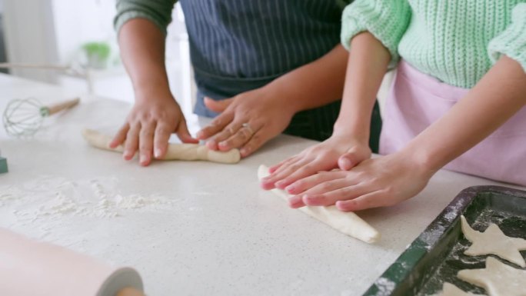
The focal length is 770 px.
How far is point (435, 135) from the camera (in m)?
1.082
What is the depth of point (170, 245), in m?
0.997
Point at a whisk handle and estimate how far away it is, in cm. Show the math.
Location: (58, 107)
Edges: (41, 113), (79, 100)
Size in the image = √((79 − 41)² + (113 − 100)²) = 40 px
Actual size ≈ 8.2 cm
Distance from the camera = focal length × actual size ÷ size in the image = 770 × 8.2 ÷ 40 = 157.8 cm
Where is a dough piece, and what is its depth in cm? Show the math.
Location: (171, 150)
Edges: (84, 138), (239, 159)
Size in the image = √((239 − 84)² + (159 − 138)²) = 156 px
Actual size ≈ 26.0 cm
Distance from the camera = focal length × actual size ÷ size in the image = 770 × 26.0 ÷ 156 = 128.3 cm
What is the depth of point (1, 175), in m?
1.218
